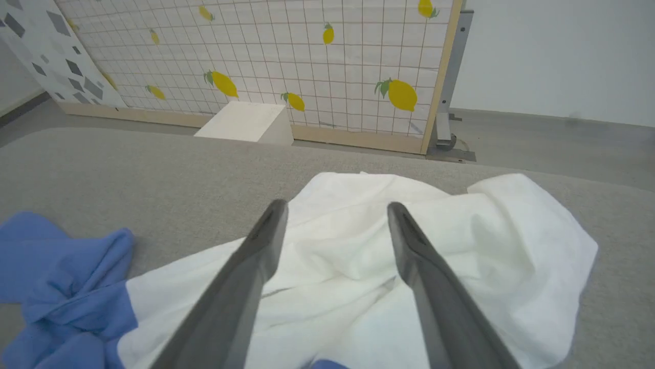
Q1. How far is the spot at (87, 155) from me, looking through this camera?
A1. I'd estimate 35.2 cm.

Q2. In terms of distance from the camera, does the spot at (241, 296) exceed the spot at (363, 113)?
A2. No.

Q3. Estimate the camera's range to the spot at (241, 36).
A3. Close to 70.9 cm.

